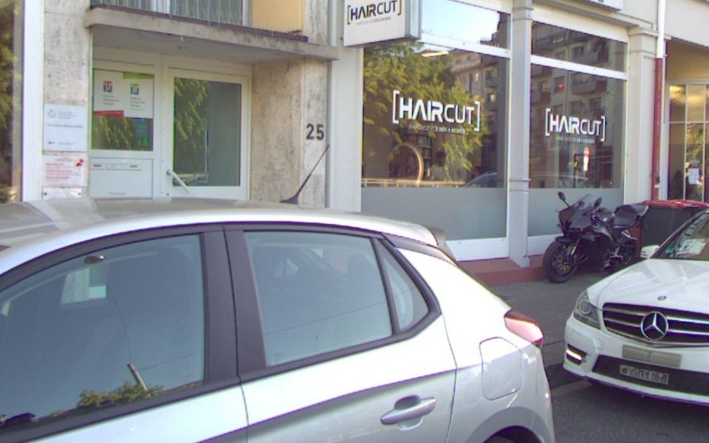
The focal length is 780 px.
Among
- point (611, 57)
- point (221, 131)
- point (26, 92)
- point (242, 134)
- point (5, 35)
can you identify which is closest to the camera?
point (26, 92)

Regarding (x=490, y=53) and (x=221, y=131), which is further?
(x=490, y=53)

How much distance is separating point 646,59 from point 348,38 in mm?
6230

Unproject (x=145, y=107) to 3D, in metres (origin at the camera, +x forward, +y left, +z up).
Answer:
(7.47, 2.02, 1.07)

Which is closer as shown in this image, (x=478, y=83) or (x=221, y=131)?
(x=221, y=131)

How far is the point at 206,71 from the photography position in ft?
25.9

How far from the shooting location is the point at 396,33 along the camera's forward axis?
24.0 ft

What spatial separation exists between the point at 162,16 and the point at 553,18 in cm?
614

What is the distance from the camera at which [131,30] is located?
657 centimetres

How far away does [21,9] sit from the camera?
19.5ft

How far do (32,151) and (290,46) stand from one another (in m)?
2.52

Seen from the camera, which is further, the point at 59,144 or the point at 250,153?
the point at 250,153

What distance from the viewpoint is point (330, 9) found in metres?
7.89

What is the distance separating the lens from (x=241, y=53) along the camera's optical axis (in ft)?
25.6

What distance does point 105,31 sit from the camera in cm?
663

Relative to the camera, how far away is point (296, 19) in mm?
7645

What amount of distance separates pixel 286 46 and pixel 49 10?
2144mm

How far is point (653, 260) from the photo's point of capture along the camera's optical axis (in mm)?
6158

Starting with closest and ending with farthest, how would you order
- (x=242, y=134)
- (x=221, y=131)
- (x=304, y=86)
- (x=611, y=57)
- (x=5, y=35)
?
(x=5, y=35)
(x=304, y=86)
(x=242, y=134)
(x=221, y=131)
(x=611, y=57)

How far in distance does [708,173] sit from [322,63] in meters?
12.4

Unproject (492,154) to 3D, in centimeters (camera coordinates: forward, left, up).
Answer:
(1017, -179, 84)

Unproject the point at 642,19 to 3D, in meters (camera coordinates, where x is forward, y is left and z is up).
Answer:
(11.82, -4.38, 2.97)

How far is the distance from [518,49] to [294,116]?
376 cm
